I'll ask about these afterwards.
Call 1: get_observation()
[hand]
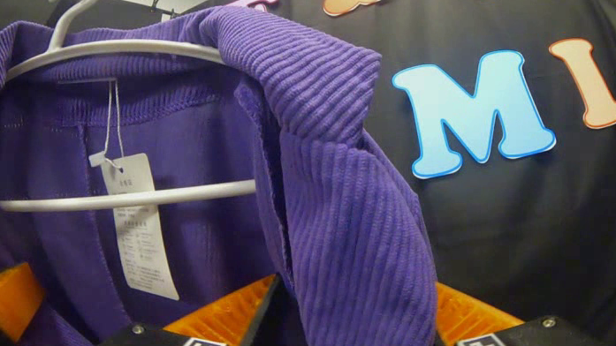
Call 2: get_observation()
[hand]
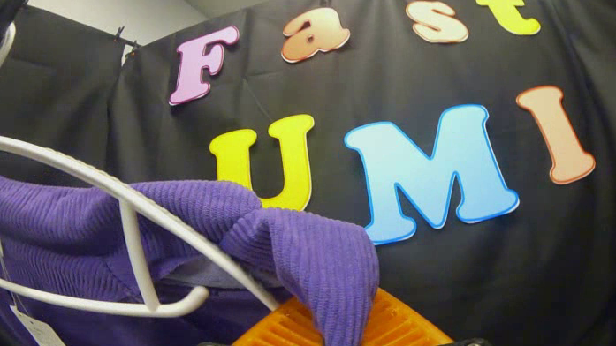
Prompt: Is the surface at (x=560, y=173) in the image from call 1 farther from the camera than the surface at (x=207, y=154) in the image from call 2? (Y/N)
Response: N.

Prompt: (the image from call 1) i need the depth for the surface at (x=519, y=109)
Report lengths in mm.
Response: 538

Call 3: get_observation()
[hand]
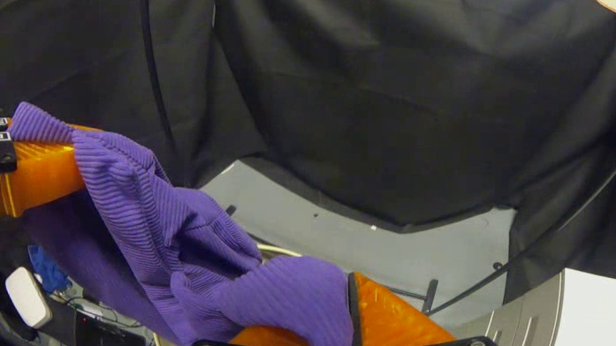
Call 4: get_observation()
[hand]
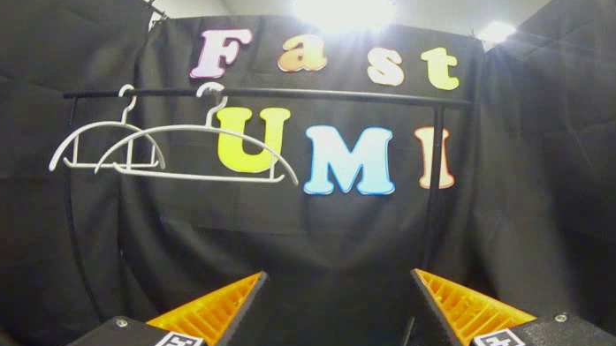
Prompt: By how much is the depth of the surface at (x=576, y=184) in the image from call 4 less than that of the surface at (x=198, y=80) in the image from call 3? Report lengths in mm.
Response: 384

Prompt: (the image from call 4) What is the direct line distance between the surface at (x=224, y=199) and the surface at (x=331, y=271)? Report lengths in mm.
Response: 530

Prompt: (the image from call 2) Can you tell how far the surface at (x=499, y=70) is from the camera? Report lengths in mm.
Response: 621

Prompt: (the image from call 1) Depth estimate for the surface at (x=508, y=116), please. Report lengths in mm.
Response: 549

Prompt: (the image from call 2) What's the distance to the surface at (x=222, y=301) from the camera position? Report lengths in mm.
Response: 150

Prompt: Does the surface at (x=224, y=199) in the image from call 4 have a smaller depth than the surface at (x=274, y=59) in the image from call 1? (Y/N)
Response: N.

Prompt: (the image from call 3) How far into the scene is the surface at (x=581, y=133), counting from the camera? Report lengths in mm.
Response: 665

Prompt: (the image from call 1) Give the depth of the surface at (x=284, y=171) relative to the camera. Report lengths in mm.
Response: 100

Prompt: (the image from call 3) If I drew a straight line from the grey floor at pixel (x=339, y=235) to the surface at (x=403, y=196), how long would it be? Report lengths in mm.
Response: 315

